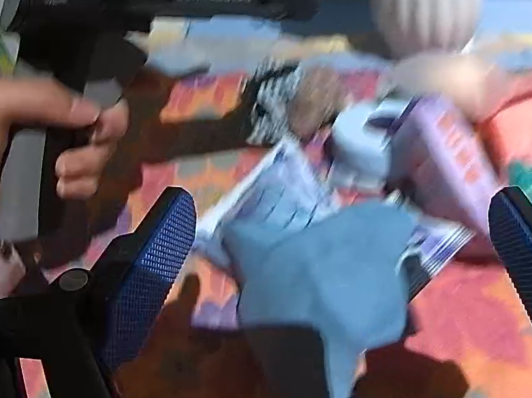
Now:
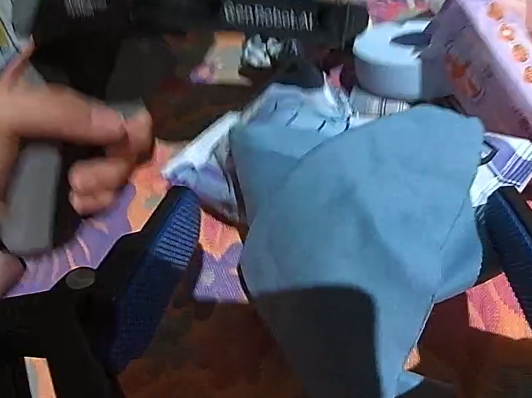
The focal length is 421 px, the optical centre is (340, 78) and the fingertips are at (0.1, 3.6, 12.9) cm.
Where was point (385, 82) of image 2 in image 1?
[359, 163]
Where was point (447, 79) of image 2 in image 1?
[409, 165]
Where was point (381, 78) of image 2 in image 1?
[355, 160]
